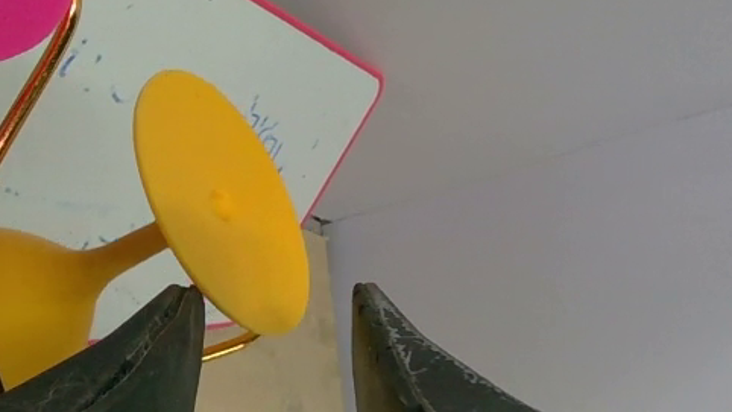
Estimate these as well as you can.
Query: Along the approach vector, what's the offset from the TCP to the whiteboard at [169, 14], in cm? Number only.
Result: 26.0
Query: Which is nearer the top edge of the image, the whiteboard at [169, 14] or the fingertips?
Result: The whiteboard at [169, 14]
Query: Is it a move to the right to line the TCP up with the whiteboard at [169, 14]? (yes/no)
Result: No
